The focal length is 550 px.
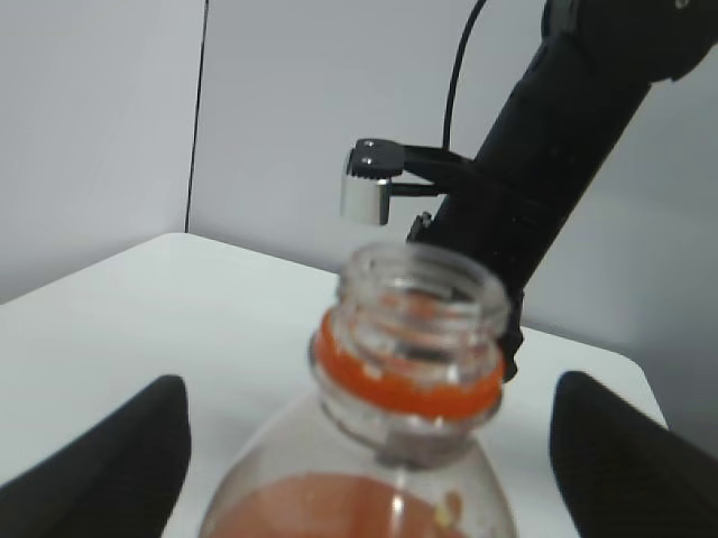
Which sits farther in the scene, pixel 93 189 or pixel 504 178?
pixel 93 189

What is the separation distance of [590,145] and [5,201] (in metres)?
0.55

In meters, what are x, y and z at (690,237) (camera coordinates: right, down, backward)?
(0.362, -0.018, -0.614)

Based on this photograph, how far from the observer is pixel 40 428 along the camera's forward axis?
39.0cm

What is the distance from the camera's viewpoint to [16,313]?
507 mm

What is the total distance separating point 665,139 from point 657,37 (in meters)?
0.38

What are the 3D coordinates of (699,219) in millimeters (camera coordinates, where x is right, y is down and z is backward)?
(368, -38, -607)

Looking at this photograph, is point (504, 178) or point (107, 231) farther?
point (107, 231)

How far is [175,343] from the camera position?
511mm

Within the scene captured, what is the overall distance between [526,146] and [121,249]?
0.58 m

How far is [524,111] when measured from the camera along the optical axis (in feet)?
0.97

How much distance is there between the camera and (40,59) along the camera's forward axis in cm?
53.5

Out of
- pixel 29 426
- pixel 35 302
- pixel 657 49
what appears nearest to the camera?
pixel 657 49

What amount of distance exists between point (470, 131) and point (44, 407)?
1.651ft

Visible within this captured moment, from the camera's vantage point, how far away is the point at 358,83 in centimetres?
67.0

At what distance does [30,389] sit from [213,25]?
478 mm

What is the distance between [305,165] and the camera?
720 mm

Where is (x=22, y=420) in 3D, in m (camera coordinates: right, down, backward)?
(-0.241, 0.119, -0.394)

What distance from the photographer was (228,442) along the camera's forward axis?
0.41 metres

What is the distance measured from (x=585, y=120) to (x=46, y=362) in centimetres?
43.9

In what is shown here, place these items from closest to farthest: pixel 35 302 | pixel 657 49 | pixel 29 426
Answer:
1. pixel 657 49
2. pixel 29 426
3. pixel 35 302

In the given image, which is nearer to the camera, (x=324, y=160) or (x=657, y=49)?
(x=657, y=49)

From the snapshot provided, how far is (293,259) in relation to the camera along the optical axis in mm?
767
